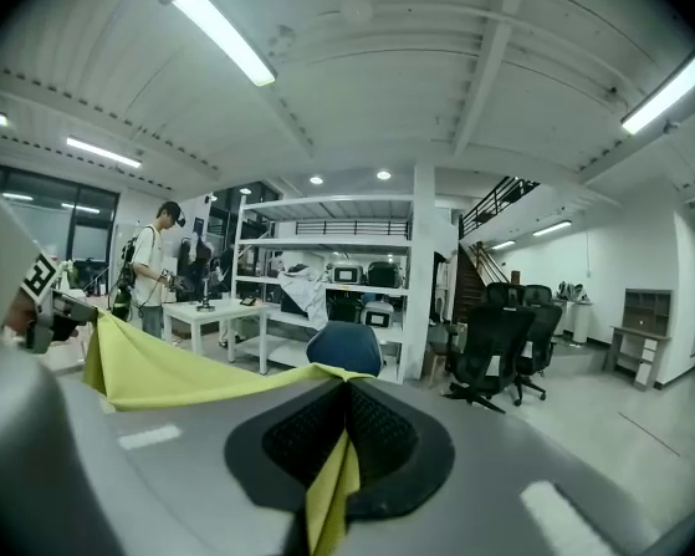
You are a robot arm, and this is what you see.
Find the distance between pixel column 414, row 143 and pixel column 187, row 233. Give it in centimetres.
About 530.4 cm apart.
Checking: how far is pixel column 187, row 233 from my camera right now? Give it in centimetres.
I'd say 391.9 cm.
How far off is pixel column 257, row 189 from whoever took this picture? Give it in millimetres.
About 6744 mm.
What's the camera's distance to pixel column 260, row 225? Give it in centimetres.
699.2 cm.
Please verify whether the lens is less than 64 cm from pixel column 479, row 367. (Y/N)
N
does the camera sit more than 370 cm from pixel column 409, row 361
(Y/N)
N
